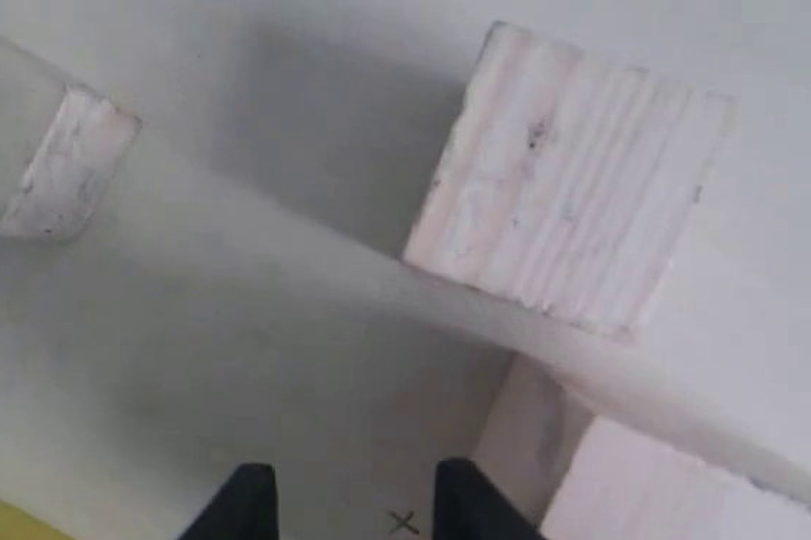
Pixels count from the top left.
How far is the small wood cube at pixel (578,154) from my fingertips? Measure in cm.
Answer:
Approximately 7.9 cm
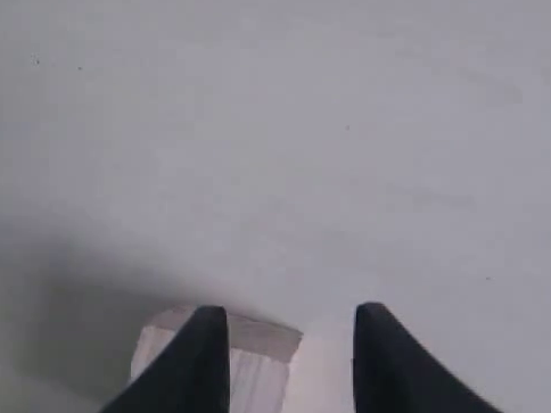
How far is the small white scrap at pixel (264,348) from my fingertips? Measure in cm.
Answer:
Approximately 6.4 cm
